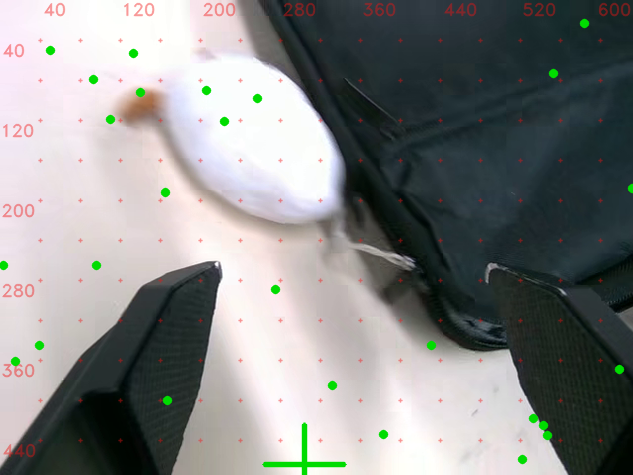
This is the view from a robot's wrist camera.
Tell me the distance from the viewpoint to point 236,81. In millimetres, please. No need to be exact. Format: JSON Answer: {"estimate_mm": 173}
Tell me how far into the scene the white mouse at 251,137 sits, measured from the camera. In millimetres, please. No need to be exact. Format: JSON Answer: {"estimate_mm": 165}
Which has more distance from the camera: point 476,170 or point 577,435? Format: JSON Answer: {"estimate": "point 476,170"}
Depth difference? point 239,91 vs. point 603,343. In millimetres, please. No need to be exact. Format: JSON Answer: {"estimate_mm": 110}
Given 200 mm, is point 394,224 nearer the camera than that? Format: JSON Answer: {"estimate": true}
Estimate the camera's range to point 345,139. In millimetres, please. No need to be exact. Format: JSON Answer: {"estimate_mm": 170}
